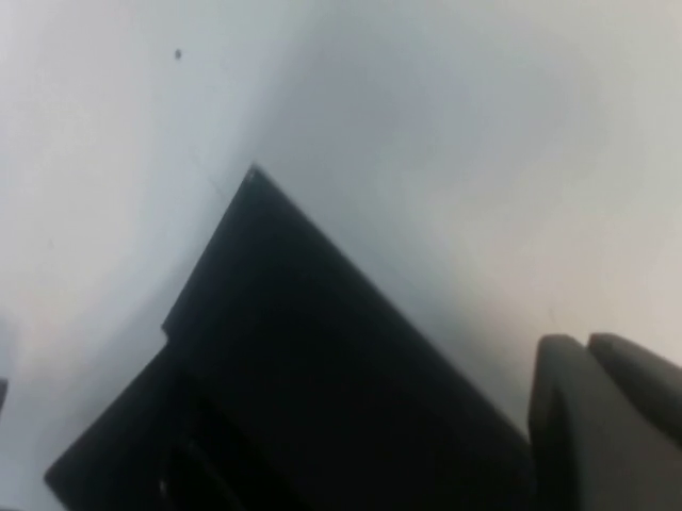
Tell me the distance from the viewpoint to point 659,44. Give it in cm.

17.0

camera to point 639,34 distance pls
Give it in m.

0.172

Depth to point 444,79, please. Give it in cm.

18.8

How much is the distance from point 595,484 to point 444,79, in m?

0.139

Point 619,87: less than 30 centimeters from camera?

Yes.

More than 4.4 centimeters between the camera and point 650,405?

Yes.

